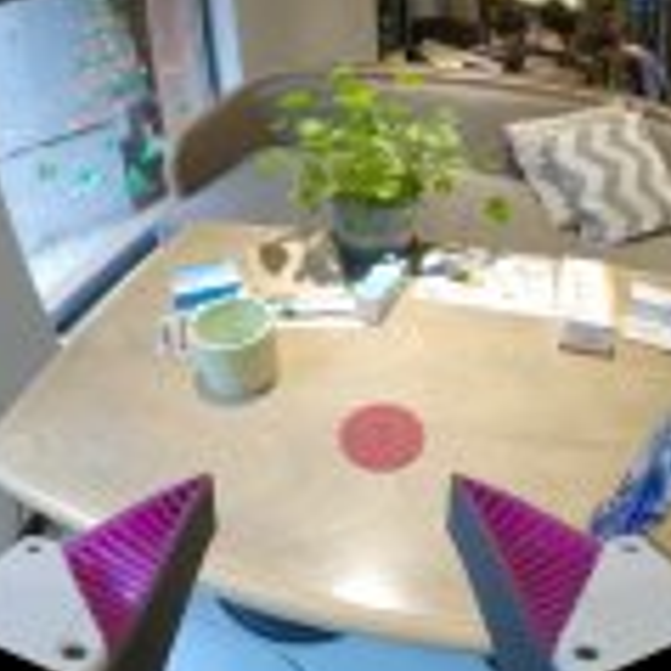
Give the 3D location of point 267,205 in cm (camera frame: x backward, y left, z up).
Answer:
(-139.6, 19.9, 37.7)

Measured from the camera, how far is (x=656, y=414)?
1.669ft

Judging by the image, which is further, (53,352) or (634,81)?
(634,81)

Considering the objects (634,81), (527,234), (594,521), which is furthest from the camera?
(634,81)

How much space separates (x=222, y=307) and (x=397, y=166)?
30.4cm

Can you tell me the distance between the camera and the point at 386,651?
3.194ft

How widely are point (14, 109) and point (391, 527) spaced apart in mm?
1344

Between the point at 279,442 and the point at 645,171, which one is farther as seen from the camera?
the point at 645,171

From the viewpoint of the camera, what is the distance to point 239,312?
0.602 m

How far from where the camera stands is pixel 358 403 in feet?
1.867

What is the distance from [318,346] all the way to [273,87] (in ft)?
4.590

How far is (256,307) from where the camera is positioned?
0.600m

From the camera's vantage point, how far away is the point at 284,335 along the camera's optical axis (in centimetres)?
67.0

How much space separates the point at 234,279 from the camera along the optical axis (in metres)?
0.736

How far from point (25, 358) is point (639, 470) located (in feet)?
4.097

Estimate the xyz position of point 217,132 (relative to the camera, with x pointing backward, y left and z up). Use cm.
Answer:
(-155.4, 40.9, 69.0)

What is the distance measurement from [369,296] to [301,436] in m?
0.230

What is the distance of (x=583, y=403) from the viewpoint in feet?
1.764

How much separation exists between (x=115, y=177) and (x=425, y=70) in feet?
3.857

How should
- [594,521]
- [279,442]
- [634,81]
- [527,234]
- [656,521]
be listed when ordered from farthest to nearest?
1. [634,81]
2. [527,234]
3. [279,442]
4. [594,521]
5. [656,521]

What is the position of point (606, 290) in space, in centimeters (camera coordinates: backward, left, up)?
(-62.1, -38.3, 5.8)

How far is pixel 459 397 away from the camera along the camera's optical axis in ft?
1.849
